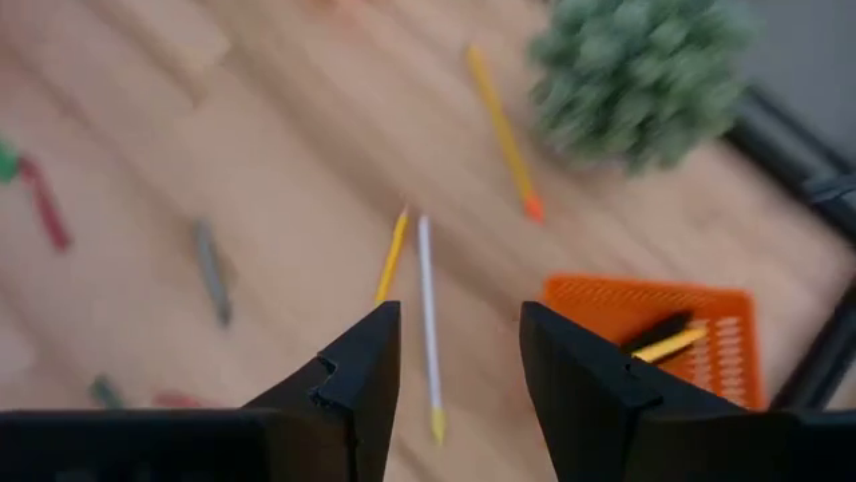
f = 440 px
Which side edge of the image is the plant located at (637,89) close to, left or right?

Right

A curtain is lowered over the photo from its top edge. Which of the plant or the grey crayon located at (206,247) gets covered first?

The plant

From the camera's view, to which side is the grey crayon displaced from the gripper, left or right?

Left

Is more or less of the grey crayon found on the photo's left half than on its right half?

More

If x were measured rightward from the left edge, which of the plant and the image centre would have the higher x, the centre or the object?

The object

